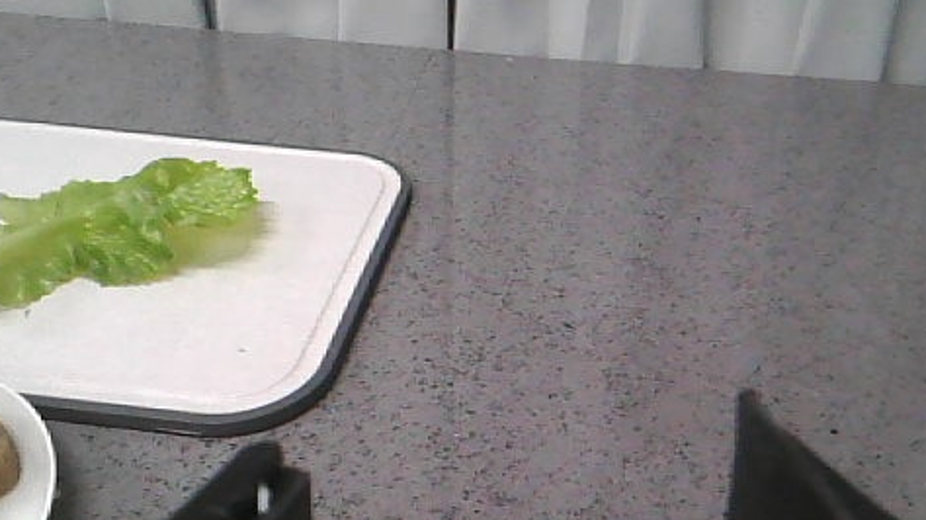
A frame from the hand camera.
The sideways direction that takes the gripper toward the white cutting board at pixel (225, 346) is left.
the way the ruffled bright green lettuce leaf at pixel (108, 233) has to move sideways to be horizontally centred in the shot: right.
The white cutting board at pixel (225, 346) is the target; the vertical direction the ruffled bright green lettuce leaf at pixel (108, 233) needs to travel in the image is down.
